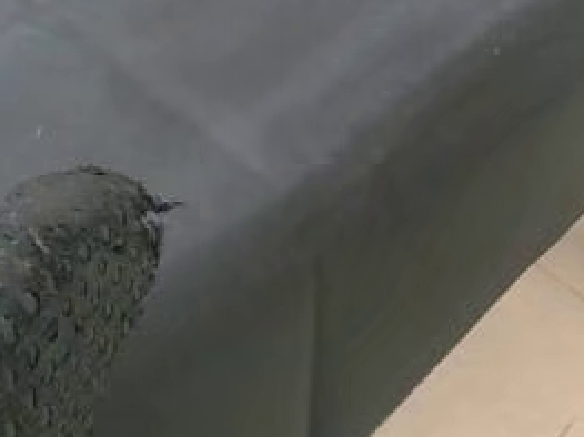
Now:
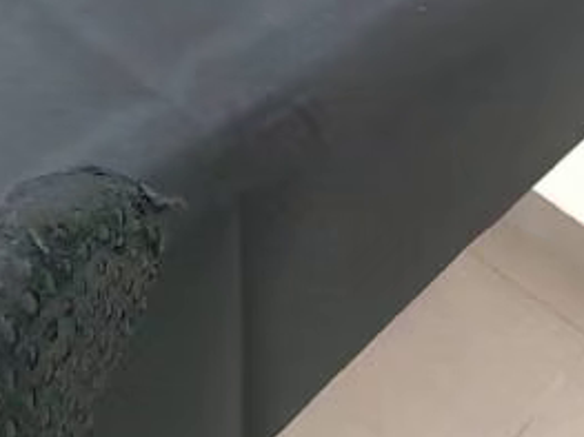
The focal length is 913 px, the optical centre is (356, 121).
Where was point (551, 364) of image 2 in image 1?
out of view
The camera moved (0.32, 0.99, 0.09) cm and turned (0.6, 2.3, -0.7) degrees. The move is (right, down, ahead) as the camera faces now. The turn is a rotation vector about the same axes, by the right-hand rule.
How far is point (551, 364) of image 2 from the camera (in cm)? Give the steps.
Match in image 1: out of view, so can't triangulate
Depth ≈ 95.1 cm
